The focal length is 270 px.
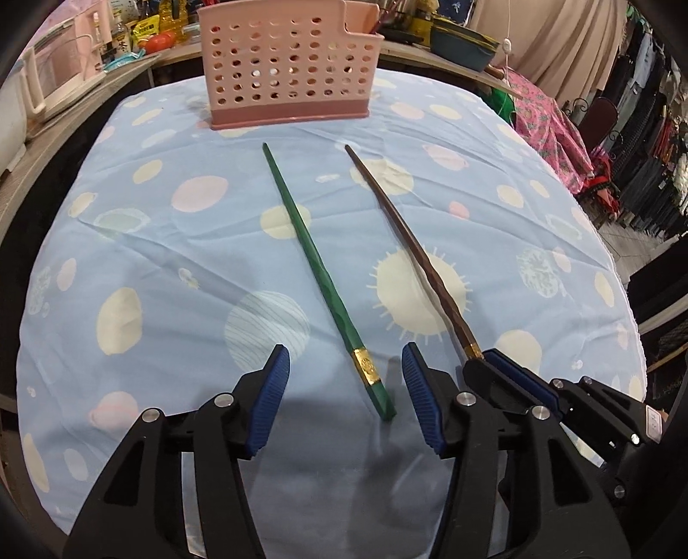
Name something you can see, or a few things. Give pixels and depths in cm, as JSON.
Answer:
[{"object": "pale blue cloth", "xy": [163, 267], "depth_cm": 14.5}]

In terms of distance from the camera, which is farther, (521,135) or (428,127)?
(521,135)

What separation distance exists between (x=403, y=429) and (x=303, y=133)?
26.1cm

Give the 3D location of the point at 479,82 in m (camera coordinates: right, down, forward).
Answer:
(0.469, -0.682, 0.638)

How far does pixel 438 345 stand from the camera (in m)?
0.14

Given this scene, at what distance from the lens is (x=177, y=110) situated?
0.850ft

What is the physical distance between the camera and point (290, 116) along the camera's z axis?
24.5 centimetres

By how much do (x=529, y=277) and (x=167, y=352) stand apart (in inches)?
10.34

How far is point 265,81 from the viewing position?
0.20 meters

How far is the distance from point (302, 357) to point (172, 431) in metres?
0.08

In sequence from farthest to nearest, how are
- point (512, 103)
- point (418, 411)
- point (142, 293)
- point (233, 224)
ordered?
point (512, 103)
point (233, 224)
point (142, 293)
point (418, 411)

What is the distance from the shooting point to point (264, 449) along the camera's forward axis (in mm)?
105

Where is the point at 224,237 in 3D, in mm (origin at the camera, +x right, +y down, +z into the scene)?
(-80, -28, 162)

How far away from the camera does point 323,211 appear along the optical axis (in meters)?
0.18

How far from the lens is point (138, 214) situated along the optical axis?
0.536 feet

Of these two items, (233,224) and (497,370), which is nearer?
(497,370)

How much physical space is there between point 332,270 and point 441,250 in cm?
8.0

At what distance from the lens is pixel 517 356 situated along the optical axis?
0.15 meters
